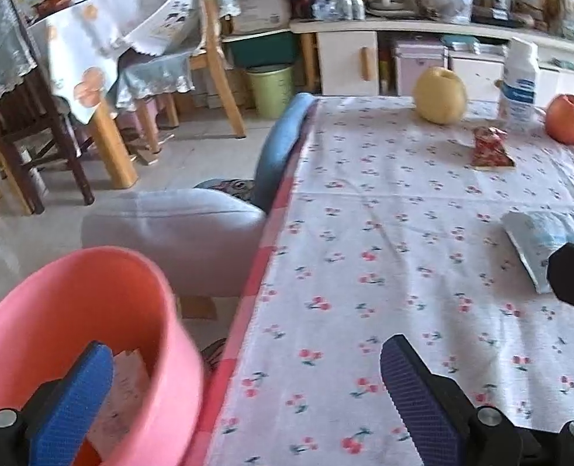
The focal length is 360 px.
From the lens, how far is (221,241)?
14.35 inches

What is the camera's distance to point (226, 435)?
0.191 m

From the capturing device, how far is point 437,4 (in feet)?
3.693

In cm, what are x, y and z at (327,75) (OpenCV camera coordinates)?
(18.0, -66.0, 140.2)

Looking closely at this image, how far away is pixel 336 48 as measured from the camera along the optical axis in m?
1.310

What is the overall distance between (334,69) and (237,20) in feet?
1.632

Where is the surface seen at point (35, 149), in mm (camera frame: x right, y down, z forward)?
(-1067, -377, 1238)

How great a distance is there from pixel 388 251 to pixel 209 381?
17.6 centimetres

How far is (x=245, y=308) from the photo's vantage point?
0.271 m

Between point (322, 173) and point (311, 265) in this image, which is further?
point (322, 173)

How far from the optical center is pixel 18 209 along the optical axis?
57.46 inches

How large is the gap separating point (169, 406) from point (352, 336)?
131mm

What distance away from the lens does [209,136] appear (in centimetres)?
159.4

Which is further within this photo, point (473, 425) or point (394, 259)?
point (394, 259)

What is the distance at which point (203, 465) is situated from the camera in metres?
0.177

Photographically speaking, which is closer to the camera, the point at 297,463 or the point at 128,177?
the point at 297,463

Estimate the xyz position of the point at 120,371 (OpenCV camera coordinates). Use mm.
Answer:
(-145, 123, 274)

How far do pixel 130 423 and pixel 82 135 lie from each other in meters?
1.315

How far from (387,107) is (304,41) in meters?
1.028

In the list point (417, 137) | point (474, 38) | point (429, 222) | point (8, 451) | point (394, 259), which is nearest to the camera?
point (8, 451)

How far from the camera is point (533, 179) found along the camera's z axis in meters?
0.346

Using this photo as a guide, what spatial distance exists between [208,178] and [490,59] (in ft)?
4.172

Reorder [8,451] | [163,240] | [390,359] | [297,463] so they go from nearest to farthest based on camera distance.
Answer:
1. [8,451]
2. [390,359]
3. [297,463]
4. [163,240]
